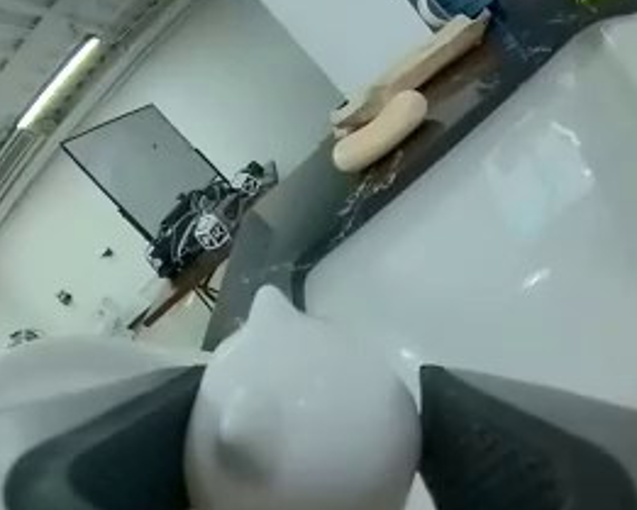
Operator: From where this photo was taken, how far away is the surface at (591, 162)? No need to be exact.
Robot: approx. 14cm
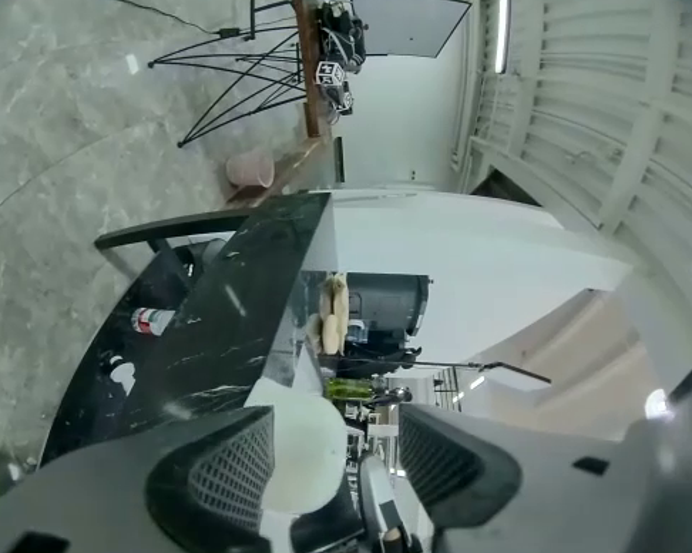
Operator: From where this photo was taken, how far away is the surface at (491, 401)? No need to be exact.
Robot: approx. 452cm
